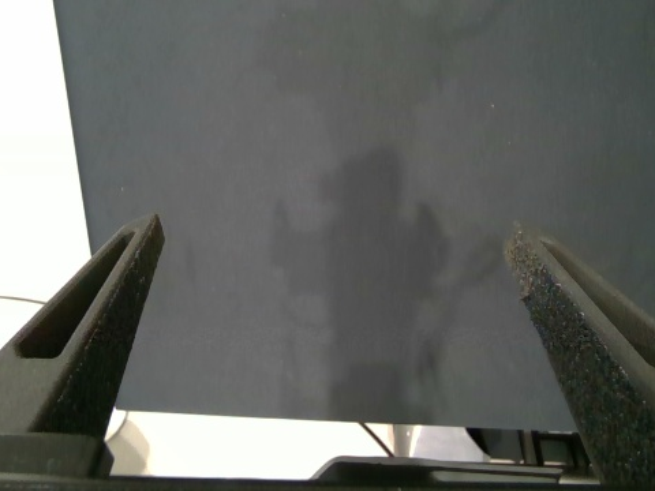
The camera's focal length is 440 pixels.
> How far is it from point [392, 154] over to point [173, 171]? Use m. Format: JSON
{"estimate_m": 0.17}
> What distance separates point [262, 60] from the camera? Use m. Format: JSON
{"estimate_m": 0.32}
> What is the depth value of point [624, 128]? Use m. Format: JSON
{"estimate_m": 0.32}
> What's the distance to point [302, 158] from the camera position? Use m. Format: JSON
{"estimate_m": 0.34}
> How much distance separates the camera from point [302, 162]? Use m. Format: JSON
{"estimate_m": 0.34}
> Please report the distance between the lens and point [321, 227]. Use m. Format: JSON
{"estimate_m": 0.34}
